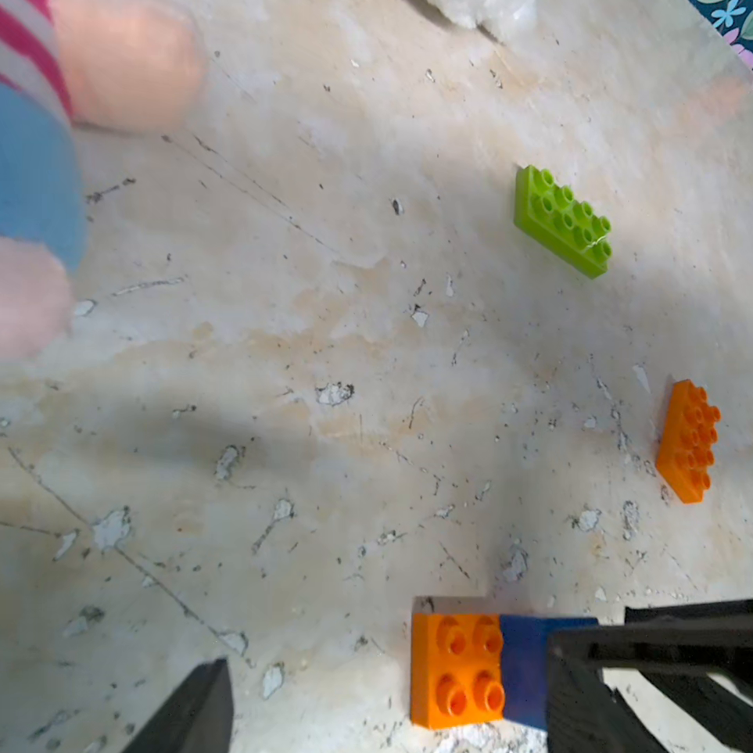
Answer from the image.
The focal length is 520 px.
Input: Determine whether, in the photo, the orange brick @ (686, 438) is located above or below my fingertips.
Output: In the photo, the orange brick @ (686, 438) is above the fingertips.
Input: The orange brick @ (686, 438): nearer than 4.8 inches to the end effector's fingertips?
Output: no
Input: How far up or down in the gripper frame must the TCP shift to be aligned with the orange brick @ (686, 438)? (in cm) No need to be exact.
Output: The gripper's vertical error to the orange brick @ (686, 438), expressed in its own frame, is 7 centimeters down.
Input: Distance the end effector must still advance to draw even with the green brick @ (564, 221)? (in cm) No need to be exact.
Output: 21 centimeters from the fingertips.
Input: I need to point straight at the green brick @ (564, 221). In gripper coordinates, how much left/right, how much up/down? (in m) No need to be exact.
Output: The in-plane displacement from the gripper axis to the green brick @ (564, 221) amounts to 0.09 meters to the right and 0.04 meters up.
